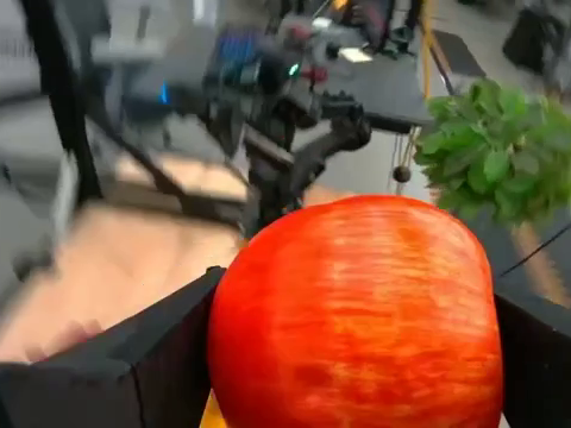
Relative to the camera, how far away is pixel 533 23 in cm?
378.6

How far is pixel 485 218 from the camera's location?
476 mm

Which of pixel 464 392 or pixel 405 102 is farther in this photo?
pixel 405 102

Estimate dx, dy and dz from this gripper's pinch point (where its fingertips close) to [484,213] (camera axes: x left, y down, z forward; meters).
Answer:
(-0.237, -0.020, 0.364)

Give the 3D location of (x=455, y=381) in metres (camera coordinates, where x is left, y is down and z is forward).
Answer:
(-0.031, 0.030, 0.067)

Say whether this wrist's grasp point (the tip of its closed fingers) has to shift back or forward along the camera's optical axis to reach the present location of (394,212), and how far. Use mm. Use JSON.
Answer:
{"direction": "back", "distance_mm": 25}

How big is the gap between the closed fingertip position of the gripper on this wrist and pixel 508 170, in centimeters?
39.8

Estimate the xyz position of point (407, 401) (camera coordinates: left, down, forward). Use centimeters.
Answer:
(-2.2, 3.3, 6.6)

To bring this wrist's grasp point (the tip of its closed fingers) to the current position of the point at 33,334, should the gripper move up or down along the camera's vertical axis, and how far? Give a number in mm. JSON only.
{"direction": "down", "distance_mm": 165}

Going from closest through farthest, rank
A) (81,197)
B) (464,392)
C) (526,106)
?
(464,392), (526,106), (81,197)

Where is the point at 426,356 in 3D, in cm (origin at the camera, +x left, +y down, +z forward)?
(-2.5, 2.6, 6.7)

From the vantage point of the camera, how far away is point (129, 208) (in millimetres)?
821

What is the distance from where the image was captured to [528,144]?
16.59 inches

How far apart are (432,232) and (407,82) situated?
1.235 m

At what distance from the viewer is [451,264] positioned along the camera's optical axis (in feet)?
0.250

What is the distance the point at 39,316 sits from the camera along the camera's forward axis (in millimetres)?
625

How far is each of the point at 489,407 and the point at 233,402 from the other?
4.9cm

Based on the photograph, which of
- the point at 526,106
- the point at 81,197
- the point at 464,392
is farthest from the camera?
the point at 81,197

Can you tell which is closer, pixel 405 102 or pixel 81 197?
pixel 81 197

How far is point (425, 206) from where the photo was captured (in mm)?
87

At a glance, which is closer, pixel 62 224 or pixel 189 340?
pixel 189 340

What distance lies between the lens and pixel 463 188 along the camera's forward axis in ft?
1.533

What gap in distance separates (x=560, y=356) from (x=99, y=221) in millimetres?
831

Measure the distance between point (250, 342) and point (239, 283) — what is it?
13 mm

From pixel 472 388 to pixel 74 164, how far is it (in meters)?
0.756

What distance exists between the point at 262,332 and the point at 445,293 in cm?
3.6

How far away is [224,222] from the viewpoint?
819 millimetres
